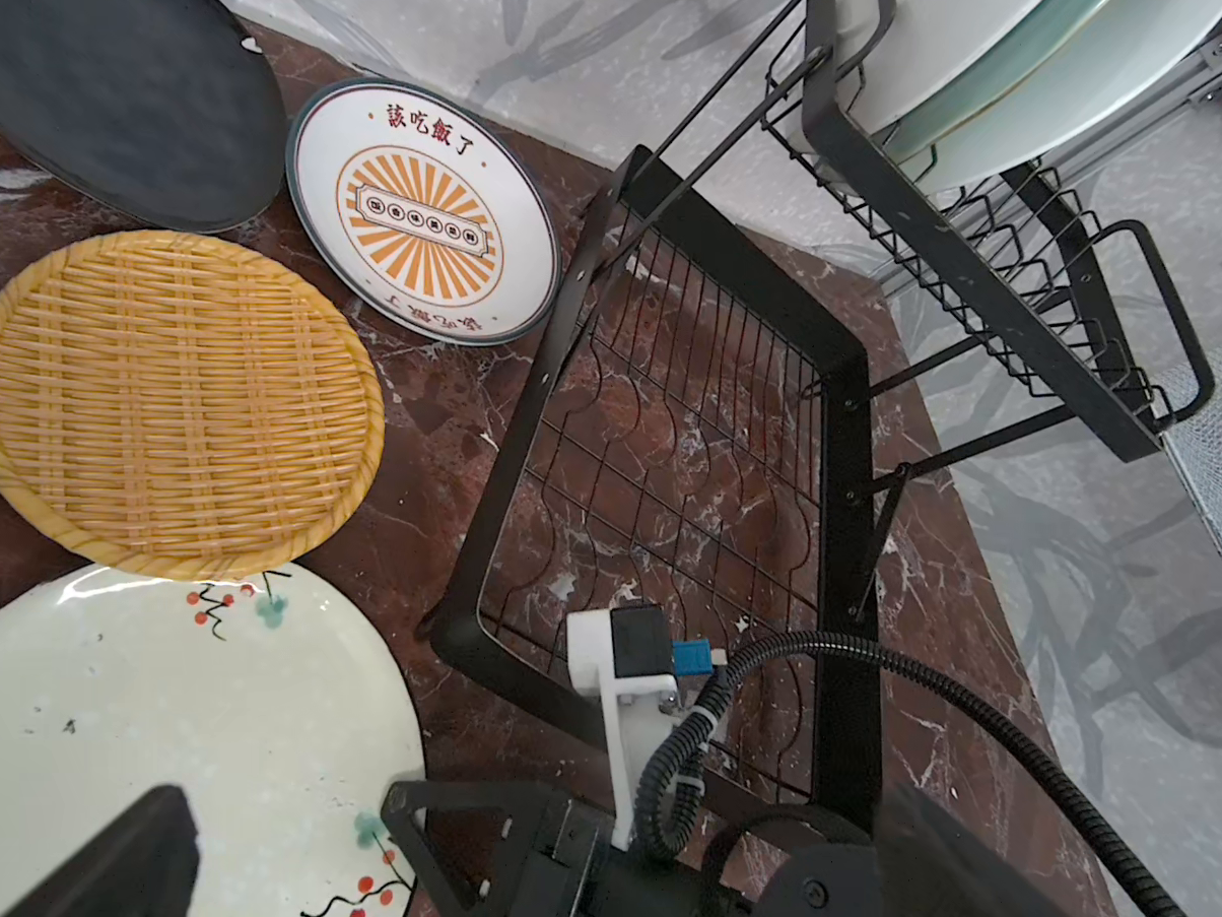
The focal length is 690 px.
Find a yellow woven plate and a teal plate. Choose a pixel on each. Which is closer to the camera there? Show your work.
Yellow woven plate: pixel (170, 378), depth ~ 33.3 cm
Teal plate: pixel (935, 112), depth ~ 28.3 cm
Comparison: 28.3 < 33.3
Closer: teal plate
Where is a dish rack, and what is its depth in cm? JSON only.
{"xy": [684, 483], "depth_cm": 52.7}
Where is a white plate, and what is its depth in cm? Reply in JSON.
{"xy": [123, 682], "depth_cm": 28.0}
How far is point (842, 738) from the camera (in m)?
0.47
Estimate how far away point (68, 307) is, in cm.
31.4
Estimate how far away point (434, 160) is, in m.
0.50
